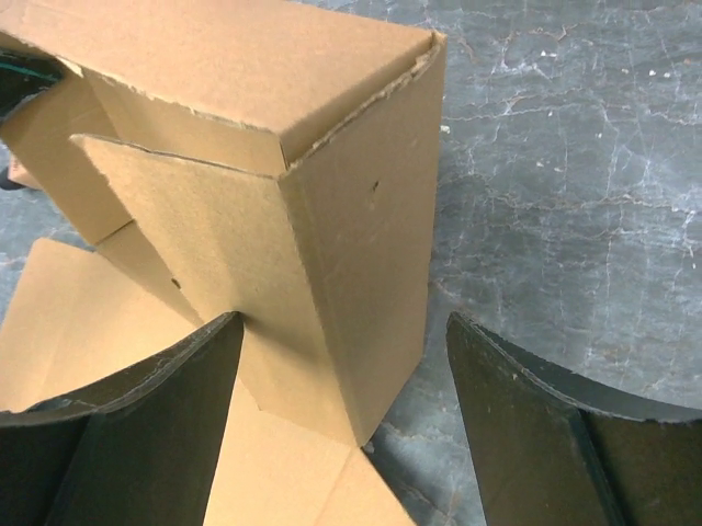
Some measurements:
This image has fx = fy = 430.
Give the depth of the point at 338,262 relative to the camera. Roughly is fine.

Approximately 12cm.

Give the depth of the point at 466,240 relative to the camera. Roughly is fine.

Approximately 26cm.

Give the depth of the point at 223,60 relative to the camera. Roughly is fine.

Approximately 11cm.

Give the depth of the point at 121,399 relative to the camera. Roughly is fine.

Approximately 8cm.

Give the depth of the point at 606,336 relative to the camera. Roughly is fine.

Approximately 22cm.

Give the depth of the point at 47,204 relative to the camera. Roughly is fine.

Approximately 42cm.

